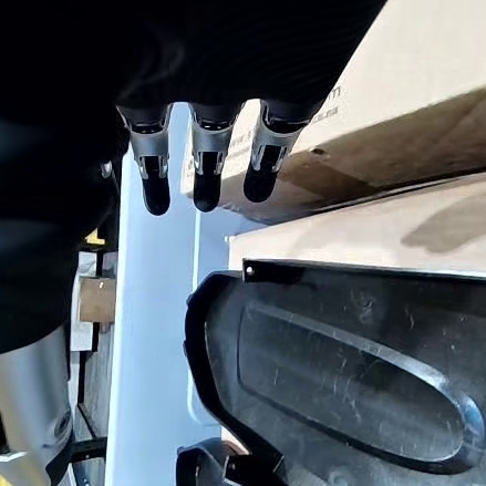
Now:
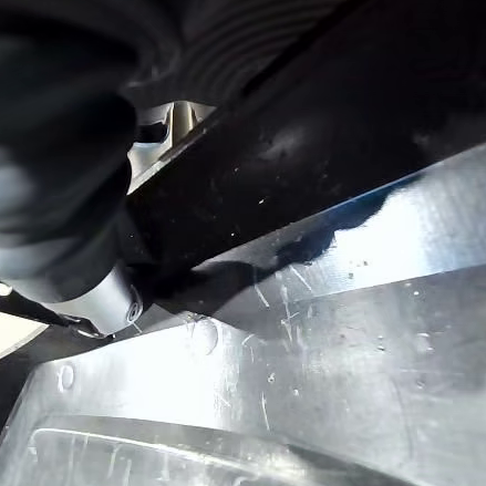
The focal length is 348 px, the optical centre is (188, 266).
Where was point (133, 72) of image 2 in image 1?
on the gripper
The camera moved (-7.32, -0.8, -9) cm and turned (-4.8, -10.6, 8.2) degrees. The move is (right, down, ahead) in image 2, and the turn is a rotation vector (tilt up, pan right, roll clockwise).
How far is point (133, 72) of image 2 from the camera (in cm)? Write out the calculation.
In image 1: it moves with the camera, so can't triangulate
Estimated depth ~ 6.1 cm
